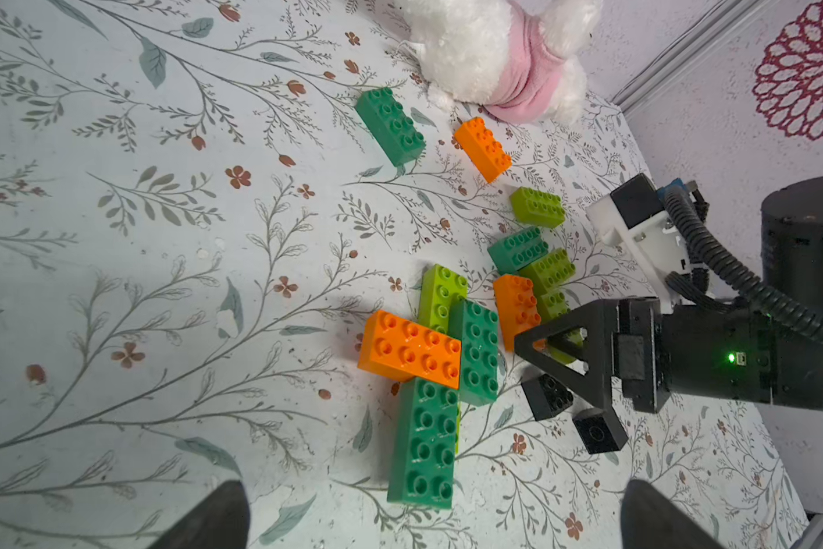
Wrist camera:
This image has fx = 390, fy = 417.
**Fingertips to the orange brick, what's the distance? Round it.**
About 0.15 metres

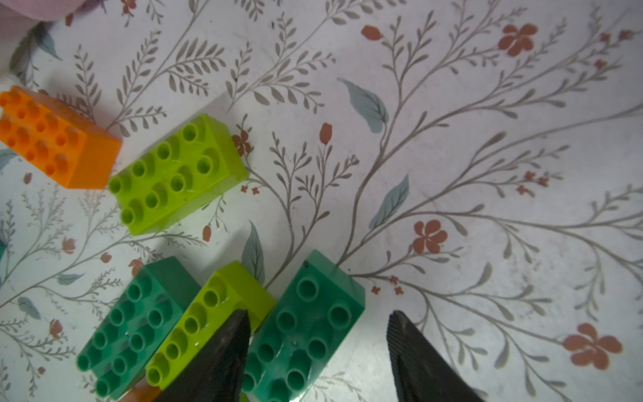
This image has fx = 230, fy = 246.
**Fingertips to the lime brick at pixel column 216, row 305, what's the distance? Round it.**
About 0.05 metres

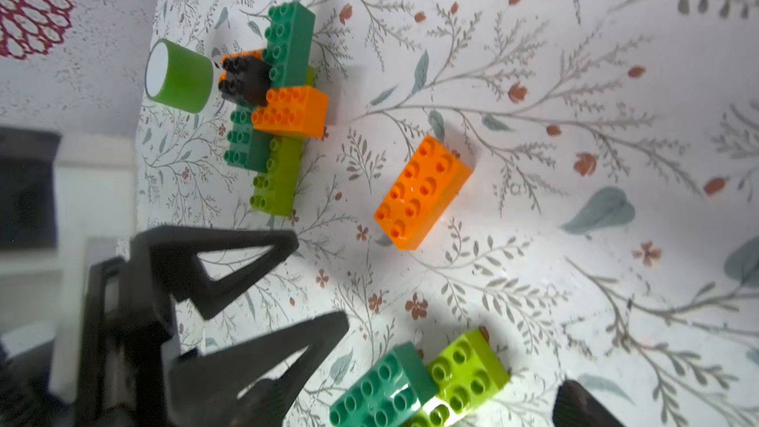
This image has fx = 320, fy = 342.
**Fingertips to the green tape roll, what's the distance? Round it.**
About 0.39 metres

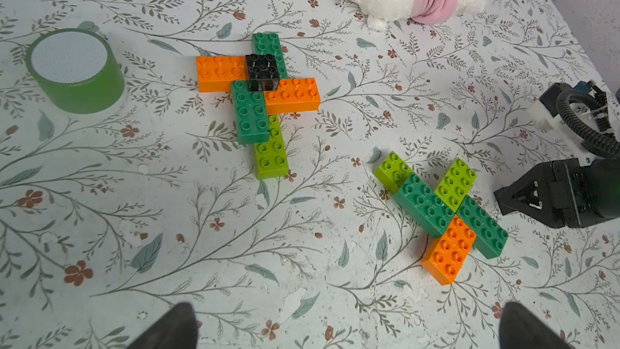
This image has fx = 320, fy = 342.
**Fingertips to the green tape roll, what's the distance? Round it.**
About 0.31 metres

